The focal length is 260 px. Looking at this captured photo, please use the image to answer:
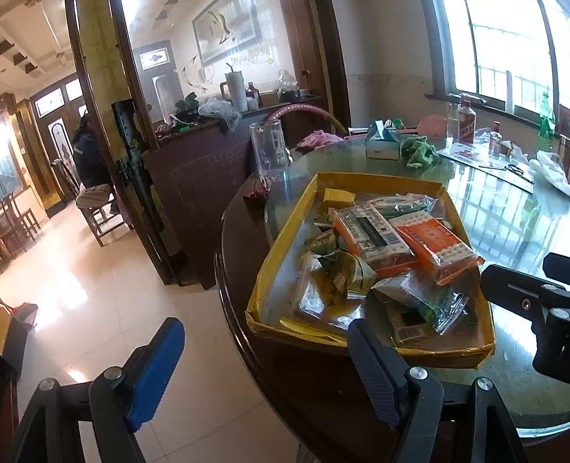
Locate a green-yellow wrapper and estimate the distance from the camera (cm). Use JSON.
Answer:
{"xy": [341, 273], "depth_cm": 22.5}

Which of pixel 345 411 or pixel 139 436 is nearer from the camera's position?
pixel 345 411

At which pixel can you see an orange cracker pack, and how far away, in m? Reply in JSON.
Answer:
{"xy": [437, 246], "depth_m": 0.239}

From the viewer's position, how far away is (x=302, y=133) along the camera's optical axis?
1696mm

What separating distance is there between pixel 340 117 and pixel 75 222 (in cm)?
360.4

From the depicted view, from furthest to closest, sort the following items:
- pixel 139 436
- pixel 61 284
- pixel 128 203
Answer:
pixel 61 284, pixel 128 203, pixel 139 436

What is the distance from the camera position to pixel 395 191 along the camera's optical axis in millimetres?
418

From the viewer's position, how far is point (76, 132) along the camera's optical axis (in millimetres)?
1507

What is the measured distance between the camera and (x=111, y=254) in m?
1.898

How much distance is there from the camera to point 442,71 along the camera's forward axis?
1287 mm

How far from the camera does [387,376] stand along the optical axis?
0.069m

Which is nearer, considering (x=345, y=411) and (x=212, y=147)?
(x=345, y=411)

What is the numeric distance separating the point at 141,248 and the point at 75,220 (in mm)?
2072

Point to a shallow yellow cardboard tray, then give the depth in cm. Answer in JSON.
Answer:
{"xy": [286, 225], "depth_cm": 32.2}

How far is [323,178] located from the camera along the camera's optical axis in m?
0.451

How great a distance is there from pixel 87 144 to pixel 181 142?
1121 mm

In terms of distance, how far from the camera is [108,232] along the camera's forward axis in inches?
88.10

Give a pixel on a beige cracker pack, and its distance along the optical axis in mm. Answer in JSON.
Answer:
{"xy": [373, 235], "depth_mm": 275}

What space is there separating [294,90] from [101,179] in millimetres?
1762

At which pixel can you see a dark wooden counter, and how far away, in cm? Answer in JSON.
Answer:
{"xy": [202, 171], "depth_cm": 133.1}

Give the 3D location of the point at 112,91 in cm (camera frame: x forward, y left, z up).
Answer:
(96.3, 86.6, 75.7)

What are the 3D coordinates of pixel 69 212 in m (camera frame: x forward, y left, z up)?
(3.206, 3.625, 0.423)
